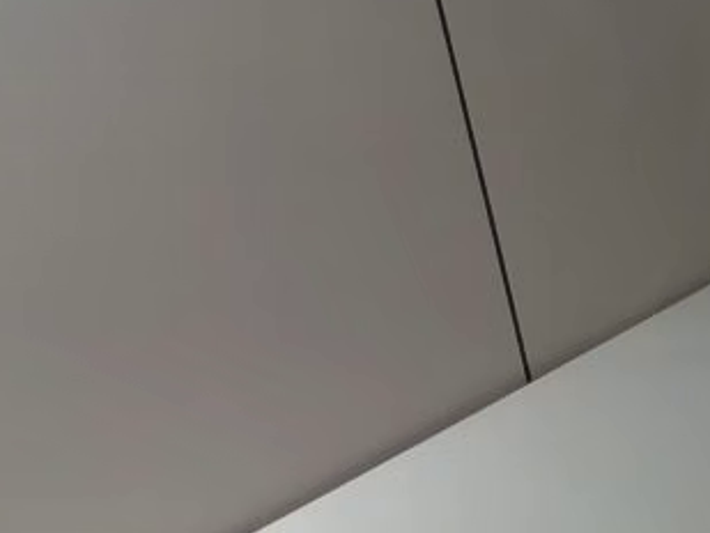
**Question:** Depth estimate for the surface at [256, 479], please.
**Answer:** 569 millimetres

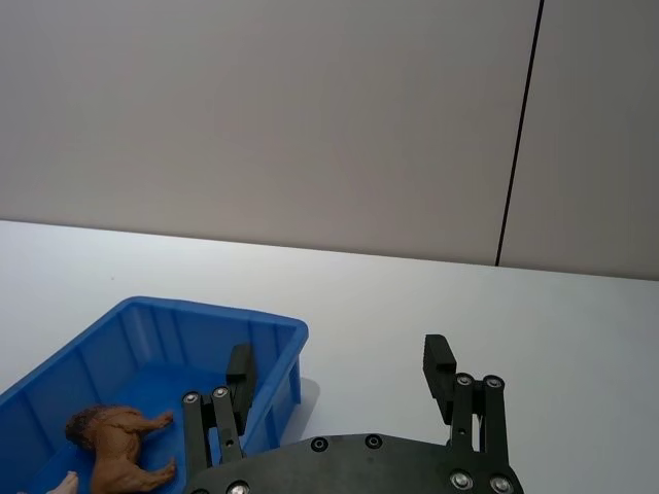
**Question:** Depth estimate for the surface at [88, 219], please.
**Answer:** 701 millimetres

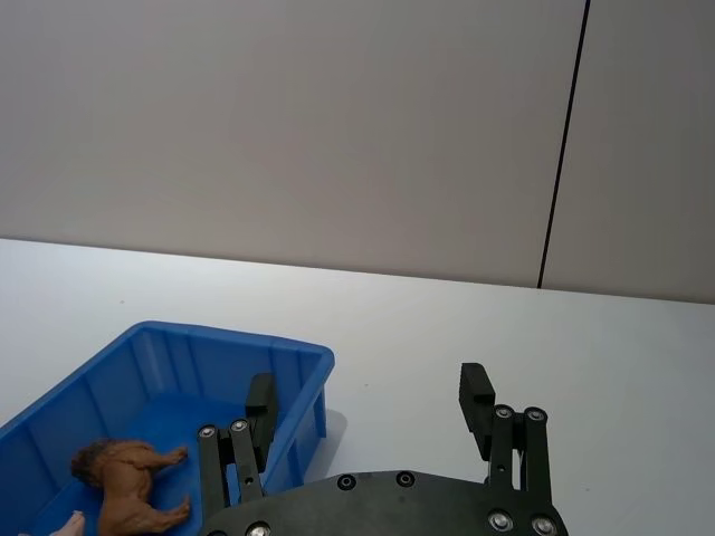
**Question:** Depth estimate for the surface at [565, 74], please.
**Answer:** 442 millimetres

